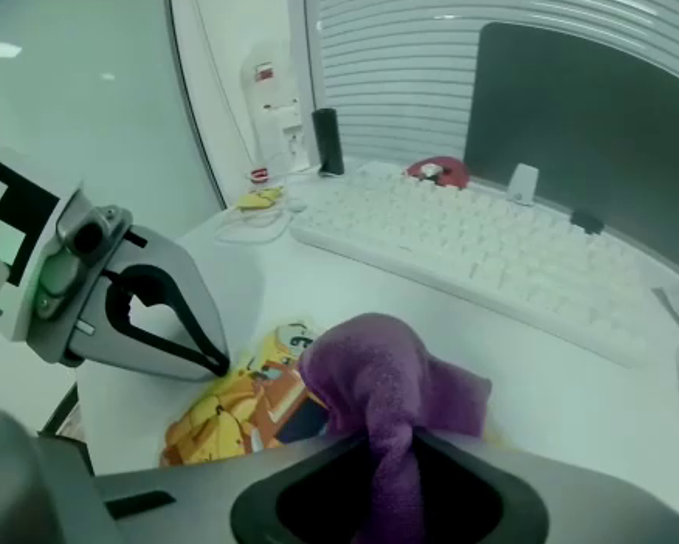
Any idea how far the spot at (498, 434) is from the purple cloth @ (386, 382)?
~7.8 centimetres
What depth would a depth sensor at the camera report for the purple cloth @ (386, 382)?
~10.3 centimetres
Report the depth value at the spot at (382, 220).
~22.7 centimetres
What's the distance to the spot at (206, 419) from the camera position?
~13.6 centimetres
Tell me the distance from the viewpoint to the spot at (498, 434).
~9.3 centimetres
Which is at less depth: the spot at (484, 301) or the spot at (382, 358)?
The spot at (382, 358)
Camera distance of the spot at (574, 306)?
~12.0 centimetres
